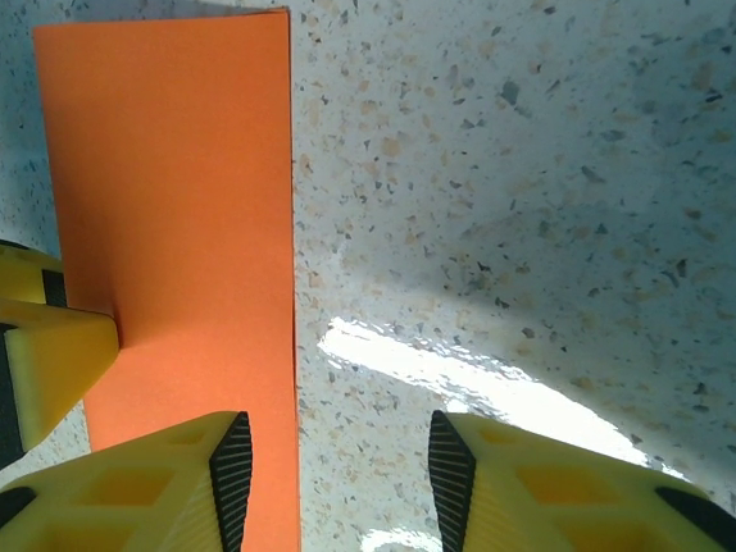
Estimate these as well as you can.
> Should you shift left or right to be lined up with the smooth orange sheet seen at (167, 113)?
(A) right
(B) left
B
> How far to go forward till I'm level with the smooth orange sheet seen at (167, 113)?
(A) 5.9 inches
(B) 12.4 inches
(C) 2.8 inches
C
